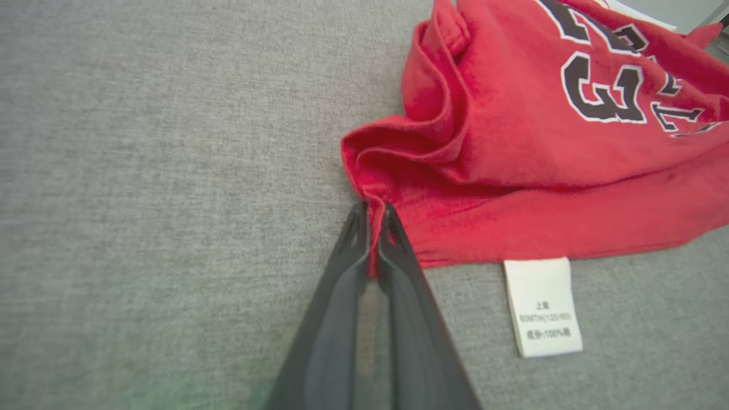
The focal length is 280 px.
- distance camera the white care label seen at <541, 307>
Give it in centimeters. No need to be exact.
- 9 centimeters
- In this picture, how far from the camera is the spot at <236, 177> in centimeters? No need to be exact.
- 9 centimeters
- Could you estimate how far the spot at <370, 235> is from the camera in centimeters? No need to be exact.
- 9 centimeters
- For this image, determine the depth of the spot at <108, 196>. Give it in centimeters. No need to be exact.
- 8 centimeters
